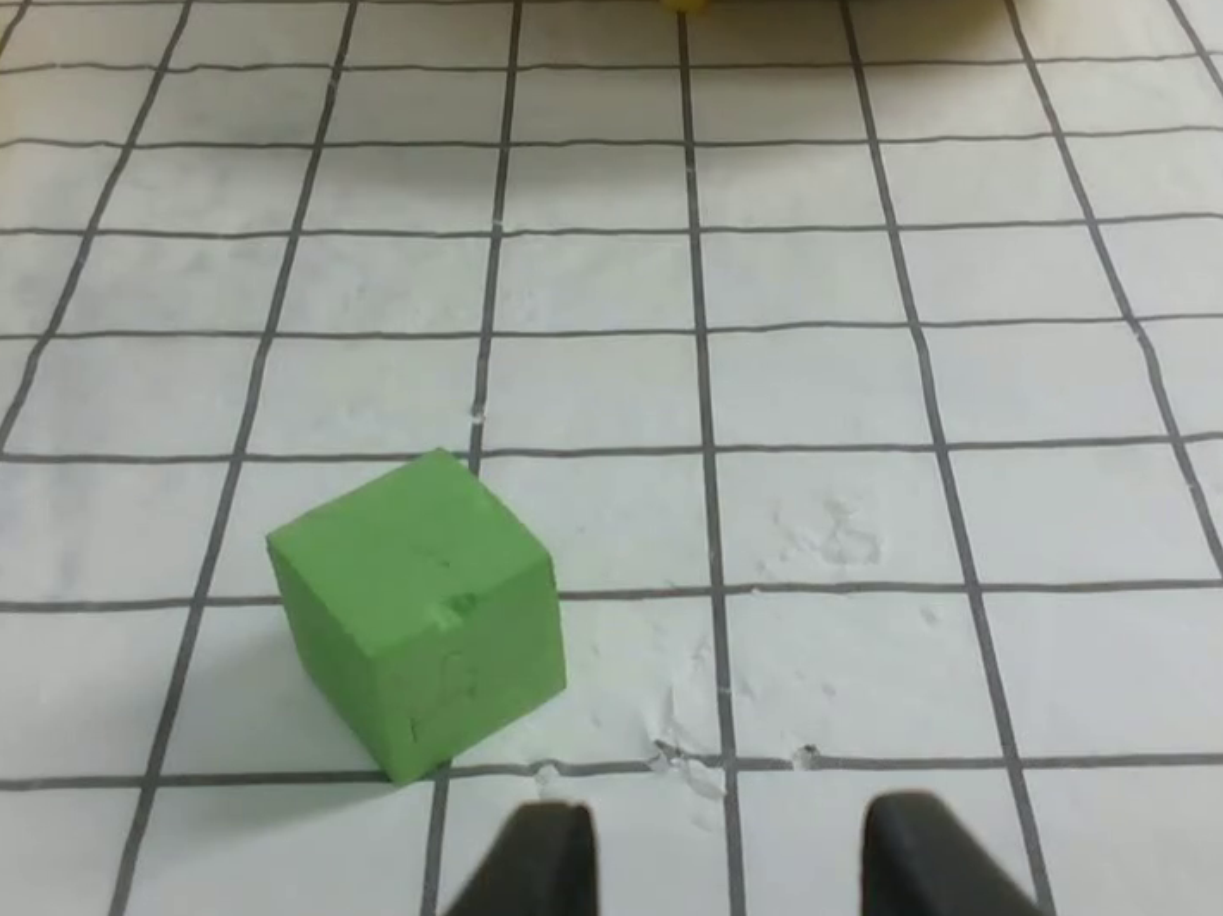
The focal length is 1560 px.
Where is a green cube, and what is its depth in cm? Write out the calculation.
Location: (417, 587)
Endpoints: (355, 490), (497, 728)
Span in pixels = sqrt((497 - 355)**2 + (728 - 490)**2) = 277 px
Real span ~ 4.6 cm
Distance from the camera = focal length * real span / span in pixels = 1560 * 4.6 / 277 = 25.9 cm
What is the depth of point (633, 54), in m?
0.436
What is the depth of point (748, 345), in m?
0.344
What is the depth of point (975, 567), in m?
0.295
